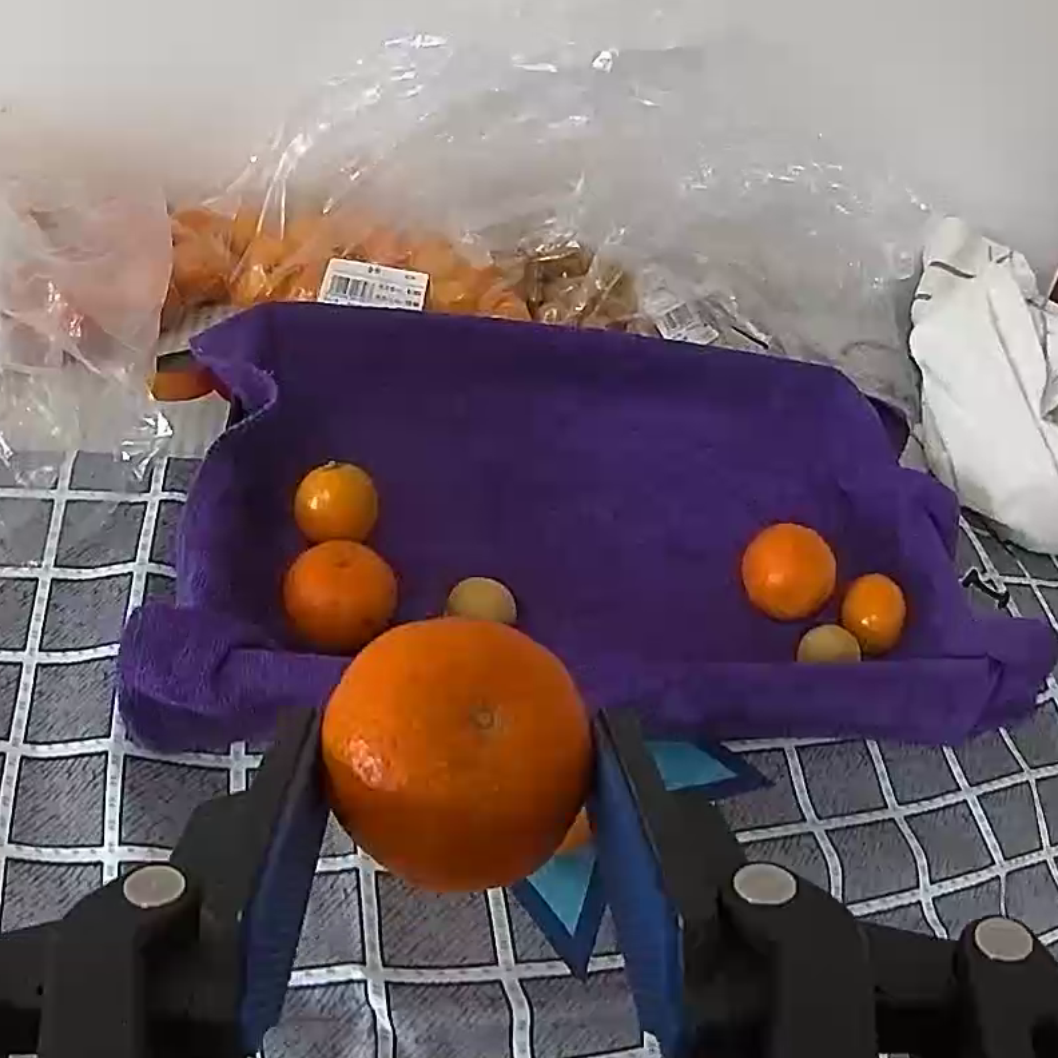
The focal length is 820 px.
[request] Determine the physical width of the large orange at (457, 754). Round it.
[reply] I'd say 4cm.
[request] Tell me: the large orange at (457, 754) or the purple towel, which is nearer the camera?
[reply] The nearer one is the large orange.
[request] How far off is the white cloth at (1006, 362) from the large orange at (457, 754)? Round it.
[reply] Just about 46cm.
